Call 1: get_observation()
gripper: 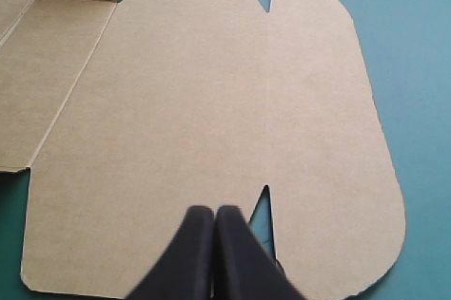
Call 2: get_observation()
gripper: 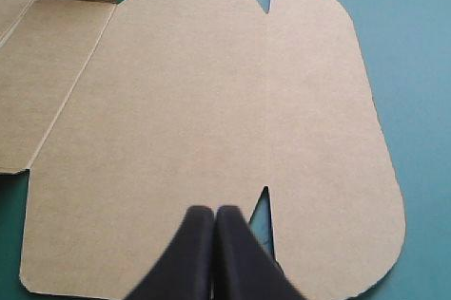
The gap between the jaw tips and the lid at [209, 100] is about 12 inches.
